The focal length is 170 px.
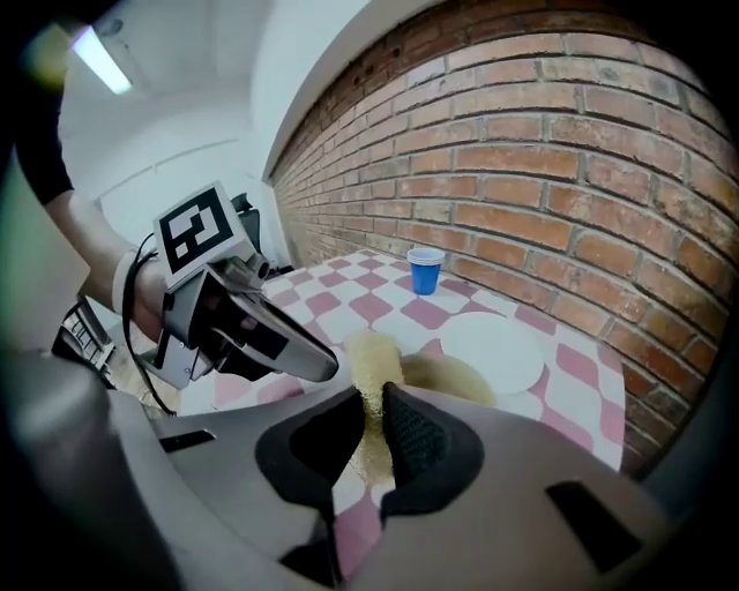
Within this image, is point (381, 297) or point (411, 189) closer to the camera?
point (381, 297)

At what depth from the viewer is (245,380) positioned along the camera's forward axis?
0.217 m

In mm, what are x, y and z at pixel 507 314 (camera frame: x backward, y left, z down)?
(-287, -262, 30)

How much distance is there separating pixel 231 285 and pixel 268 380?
0.175 meters

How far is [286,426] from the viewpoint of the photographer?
2.20 inches

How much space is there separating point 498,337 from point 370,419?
246mm

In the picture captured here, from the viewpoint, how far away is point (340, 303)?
373 millimetres

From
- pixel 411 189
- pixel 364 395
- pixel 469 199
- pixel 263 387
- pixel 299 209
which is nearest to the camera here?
pixel 364 395

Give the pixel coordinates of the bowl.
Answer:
(462, 375)

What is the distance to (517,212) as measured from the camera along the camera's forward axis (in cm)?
24.7

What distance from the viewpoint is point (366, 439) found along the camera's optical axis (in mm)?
102

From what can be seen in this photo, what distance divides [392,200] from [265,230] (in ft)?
8.591

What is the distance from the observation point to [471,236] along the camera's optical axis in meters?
0.343

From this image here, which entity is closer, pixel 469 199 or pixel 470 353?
pixel 470 353

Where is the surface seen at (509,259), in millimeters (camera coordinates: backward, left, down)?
(-293, -277, -80)

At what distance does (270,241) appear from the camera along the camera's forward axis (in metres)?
2.482

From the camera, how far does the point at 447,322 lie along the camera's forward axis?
0.947ft

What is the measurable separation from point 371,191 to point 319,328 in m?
0.502

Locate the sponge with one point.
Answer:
[372, 359]
